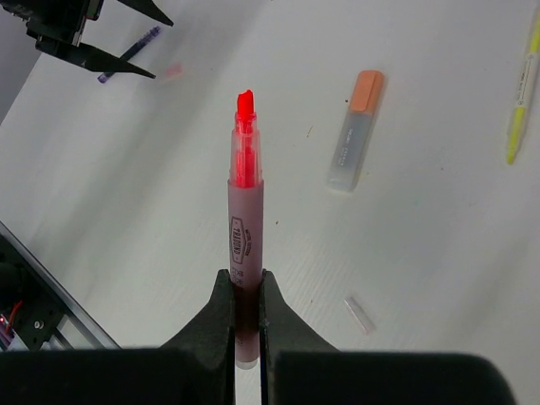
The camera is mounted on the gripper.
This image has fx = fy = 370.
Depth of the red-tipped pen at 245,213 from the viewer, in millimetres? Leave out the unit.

109

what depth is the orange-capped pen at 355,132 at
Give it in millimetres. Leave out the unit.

339

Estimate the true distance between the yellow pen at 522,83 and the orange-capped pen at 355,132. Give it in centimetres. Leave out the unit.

13.6

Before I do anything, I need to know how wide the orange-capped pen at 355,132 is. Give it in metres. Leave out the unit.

0.029

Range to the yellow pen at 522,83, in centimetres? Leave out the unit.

30.0

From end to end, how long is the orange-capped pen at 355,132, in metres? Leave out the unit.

0.115

